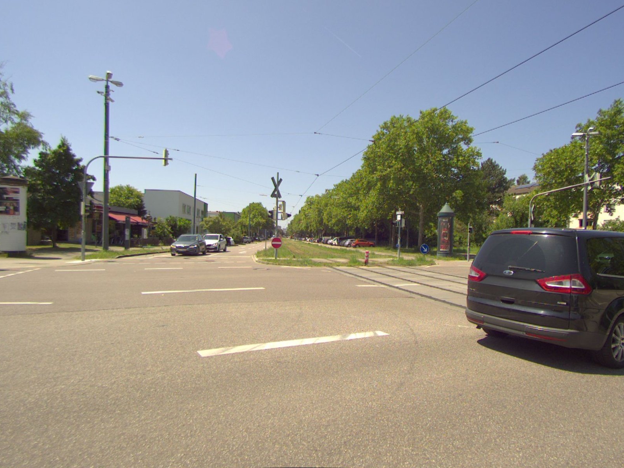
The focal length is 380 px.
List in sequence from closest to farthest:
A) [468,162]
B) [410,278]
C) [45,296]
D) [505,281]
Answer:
[505,281], [45,296], [410,278], [468,162]

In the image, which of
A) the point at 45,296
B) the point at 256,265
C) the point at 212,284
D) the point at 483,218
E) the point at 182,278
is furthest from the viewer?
the point at 483,218

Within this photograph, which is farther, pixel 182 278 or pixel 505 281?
pixel 182 278

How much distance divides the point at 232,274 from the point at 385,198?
1450 inches

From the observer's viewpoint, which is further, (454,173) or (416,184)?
(454,173)

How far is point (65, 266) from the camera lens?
1446 centimetres

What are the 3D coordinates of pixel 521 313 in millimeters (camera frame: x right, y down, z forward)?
(2432, 885, 4503)

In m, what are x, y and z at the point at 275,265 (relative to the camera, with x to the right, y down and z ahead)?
(-1.62, 1.35, 16.96)

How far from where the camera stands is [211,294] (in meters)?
8.78

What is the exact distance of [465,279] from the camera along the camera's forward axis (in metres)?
5.14

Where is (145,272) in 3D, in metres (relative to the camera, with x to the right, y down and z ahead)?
(-5.67, 1.27, 12.94)

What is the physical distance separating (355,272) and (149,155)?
42.0 ft

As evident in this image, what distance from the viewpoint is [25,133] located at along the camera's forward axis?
27.9 m

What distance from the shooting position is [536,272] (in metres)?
4.41

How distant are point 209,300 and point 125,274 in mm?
6085

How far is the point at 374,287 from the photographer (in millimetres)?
11292

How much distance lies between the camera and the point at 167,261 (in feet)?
58.9

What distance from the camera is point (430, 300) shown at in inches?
372

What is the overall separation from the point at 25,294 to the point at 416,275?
12.6 metres

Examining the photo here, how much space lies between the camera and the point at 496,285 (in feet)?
15.5

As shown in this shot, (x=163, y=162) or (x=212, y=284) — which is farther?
(x=163, y=162)

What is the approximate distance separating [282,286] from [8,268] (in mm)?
10074

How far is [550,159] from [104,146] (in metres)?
37.6
